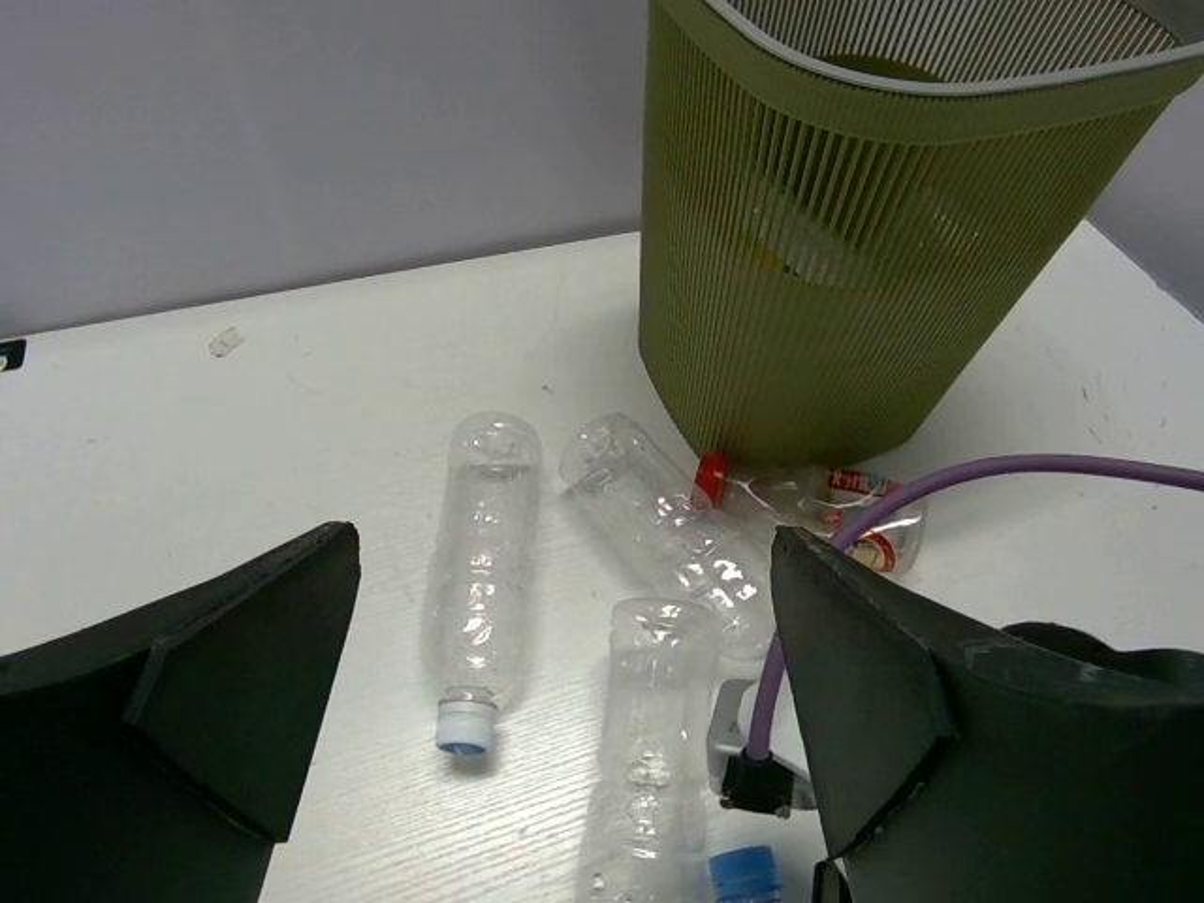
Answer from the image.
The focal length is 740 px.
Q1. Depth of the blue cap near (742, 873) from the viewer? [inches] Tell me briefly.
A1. The camera sees the blue cap near (742, 873) at a depth of 14.8 in.

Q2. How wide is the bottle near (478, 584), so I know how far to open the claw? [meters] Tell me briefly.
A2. In reality, the bottle near (478, 584) is 0.061 m wide.

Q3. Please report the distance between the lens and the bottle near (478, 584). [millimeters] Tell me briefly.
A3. The bottle near (478, 584) appears at a camera distance of 449 mm.

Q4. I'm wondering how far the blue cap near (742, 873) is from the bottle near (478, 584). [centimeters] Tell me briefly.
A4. The estimated distance from the blue cap near (742, 873) to the bottle near (478, 584) is 21.3 cm.

